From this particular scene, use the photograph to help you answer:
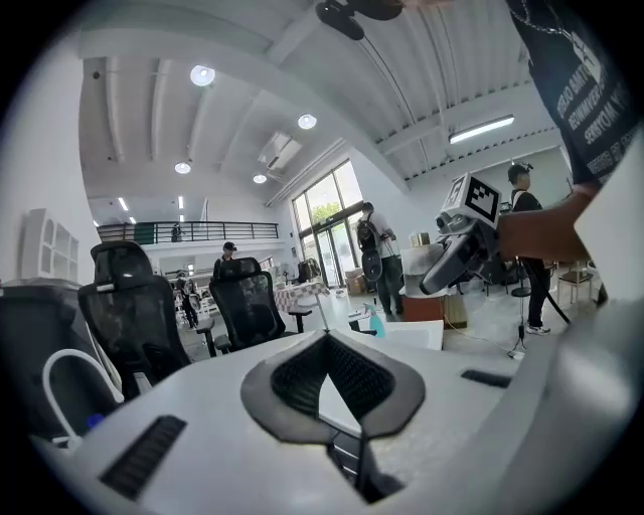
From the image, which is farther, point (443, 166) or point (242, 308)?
point (443, 166)

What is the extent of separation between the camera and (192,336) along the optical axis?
2.605 meters

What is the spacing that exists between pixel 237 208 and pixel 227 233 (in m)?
1.307

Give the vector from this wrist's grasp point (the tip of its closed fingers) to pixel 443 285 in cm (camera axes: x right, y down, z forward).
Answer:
(15.2, -1.5, 6.1)

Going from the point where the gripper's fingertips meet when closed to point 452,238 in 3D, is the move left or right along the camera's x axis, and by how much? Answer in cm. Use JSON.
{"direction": "right", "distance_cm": 19.4}

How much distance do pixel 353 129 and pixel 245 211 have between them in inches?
243.83

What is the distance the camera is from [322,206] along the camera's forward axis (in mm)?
5890

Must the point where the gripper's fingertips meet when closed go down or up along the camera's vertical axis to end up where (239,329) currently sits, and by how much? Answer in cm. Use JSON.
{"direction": "down", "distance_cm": 50.7}

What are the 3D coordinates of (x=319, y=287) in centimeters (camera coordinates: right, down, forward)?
(-5.9, 44.7, 217.6)

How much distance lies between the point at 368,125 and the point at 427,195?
257.2 centimetres

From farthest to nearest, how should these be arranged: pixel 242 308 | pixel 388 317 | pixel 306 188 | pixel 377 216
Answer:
1. pixel 306 188
2. pixel 377 216
3. pixel 388 317
4. pixel 242 308

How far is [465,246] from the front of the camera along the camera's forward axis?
165 millimetres

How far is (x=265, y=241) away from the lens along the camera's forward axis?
6423 mm

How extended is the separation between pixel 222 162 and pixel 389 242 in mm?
6631

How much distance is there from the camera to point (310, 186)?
20.135 feet

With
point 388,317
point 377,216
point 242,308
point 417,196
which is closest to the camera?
point 242,308

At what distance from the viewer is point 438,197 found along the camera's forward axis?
3.099 metres

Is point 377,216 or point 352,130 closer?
point 352,130

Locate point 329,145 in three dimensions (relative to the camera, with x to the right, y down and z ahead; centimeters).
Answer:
(19.4, -359.0, 426.4)

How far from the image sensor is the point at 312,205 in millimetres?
6215

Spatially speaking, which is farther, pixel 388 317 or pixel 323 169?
pixel 323 169

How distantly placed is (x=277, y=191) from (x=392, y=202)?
16.643ft

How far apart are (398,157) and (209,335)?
367.0cm

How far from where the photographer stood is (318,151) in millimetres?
4607

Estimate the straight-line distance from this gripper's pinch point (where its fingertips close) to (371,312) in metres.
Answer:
0.798

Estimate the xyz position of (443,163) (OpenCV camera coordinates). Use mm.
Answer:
(2921, -2277, 2797)

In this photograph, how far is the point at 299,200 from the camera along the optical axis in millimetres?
6615
